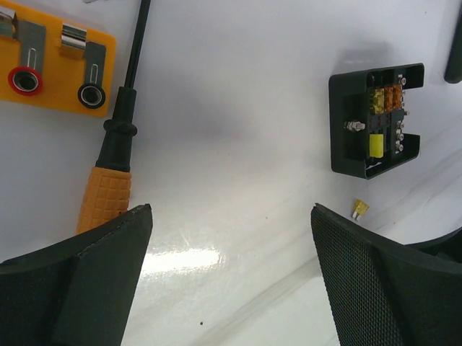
Q: From the camera's viewpoint, would 'go right of the orange-handled screwdriver near column 106, row 197' be a good hint for finding the small yellow fuse near column 359, row 209?
a) yes
b) no
A: a
Q: In a camera coordinate system whose z axis points into the scene, would the orange-handled screwdriver near column 106, row 197 sit at a lower z than the small yellow fuse near column 359, row 209?
a) yes
b) no
A: a
Q: If the gripper were lined up over the small yellow fuse near column 359, row 209 but meant to reach the orange-handled screwdriver near column 106, row 197, which way should it shift in the image, left or right?
a) left
b) right
A: a
